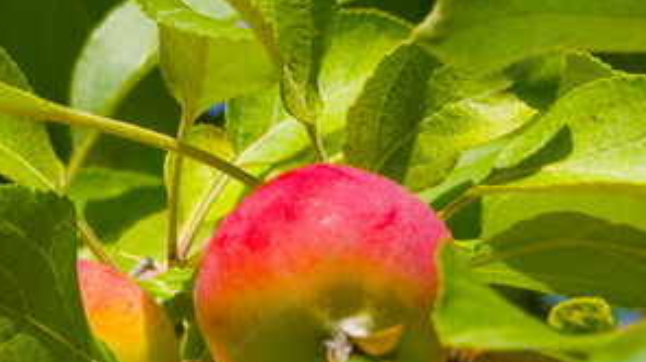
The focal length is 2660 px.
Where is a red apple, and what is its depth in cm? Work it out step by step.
Location: (321, 280)
Endpoints: (195, 312), (446, 238)
Span in pixels = sqrt((446 - 195)^2 + (312 - 238)^2) = 262 px
Physical span: about 3.9 cm
Depth = focal length * physical span / span in pixels = 2660 * 3.9 / 262 = 39.6 cm
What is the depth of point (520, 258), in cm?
44.9
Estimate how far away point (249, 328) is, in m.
0.396
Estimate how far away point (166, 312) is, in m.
0.454
